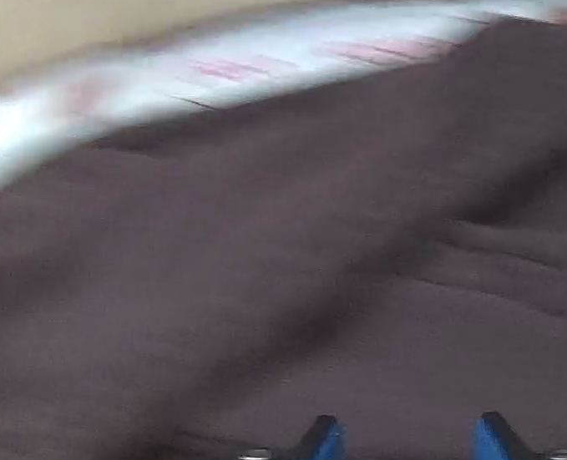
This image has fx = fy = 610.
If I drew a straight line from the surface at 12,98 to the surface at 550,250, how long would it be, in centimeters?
Roughly 57.4 centimeters.
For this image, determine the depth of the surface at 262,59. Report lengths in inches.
It's 18.5 inches away.
